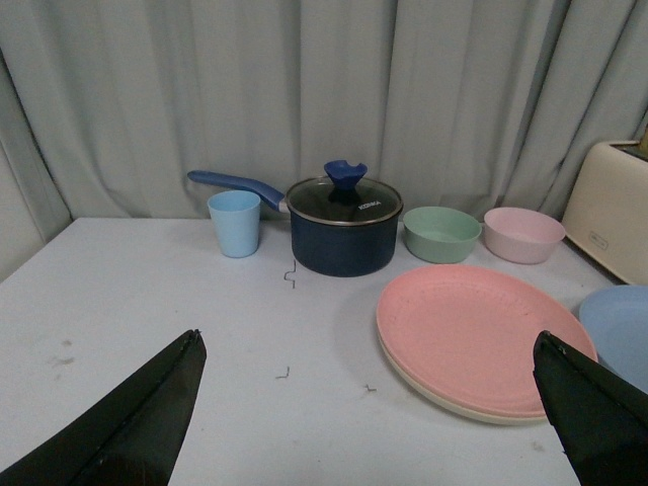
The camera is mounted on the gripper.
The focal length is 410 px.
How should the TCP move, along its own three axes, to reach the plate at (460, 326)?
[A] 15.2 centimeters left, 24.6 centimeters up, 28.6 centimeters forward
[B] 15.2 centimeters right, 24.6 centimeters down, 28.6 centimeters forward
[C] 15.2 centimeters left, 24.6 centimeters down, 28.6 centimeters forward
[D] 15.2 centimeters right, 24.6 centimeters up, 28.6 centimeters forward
[B]
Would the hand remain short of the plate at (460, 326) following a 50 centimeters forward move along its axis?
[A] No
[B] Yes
[A]
